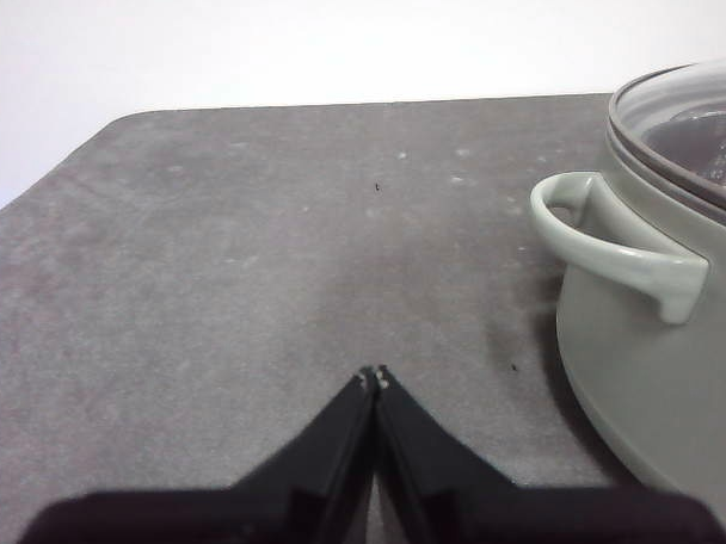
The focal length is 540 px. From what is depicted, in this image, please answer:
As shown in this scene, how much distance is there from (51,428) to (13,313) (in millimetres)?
123

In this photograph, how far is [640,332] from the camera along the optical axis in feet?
0.65

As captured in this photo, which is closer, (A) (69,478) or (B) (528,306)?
(A) (69,478)

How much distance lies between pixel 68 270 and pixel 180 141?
0.28 m

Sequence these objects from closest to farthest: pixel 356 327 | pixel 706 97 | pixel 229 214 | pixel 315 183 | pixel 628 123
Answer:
1. pixel 628 123
2. pixel 706 97
3. pixel 356 327
4. pixel 229 214
5. pixel 315 183

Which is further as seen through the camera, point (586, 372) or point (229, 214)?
point (229, 214)

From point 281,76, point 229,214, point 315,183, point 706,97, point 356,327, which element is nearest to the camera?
point 706,97

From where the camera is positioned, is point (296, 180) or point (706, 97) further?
point (296, 180)

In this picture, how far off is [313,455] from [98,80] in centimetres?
76.9

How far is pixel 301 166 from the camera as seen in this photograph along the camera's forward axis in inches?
21.92

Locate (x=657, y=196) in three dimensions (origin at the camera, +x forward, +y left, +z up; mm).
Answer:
(181, -99, 26)

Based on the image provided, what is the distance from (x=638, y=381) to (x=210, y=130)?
1.907 feet

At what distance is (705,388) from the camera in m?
0.18

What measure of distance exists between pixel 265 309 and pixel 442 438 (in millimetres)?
272

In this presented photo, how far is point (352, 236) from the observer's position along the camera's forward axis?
42.9cm

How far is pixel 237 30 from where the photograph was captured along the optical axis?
0.69 metres

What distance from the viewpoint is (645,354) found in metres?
0.20

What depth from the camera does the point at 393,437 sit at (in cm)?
9.4

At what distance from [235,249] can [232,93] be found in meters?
0.39

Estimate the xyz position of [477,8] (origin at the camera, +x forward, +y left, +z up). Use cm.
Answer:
(67.4, -14.1, 32.6)

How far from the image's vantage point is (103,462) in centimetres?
25.9

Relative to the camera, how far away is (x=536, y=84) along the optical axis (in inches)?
28.50

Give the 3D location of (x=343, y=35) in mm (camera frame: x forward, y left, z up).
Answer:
(690, 25, 300)
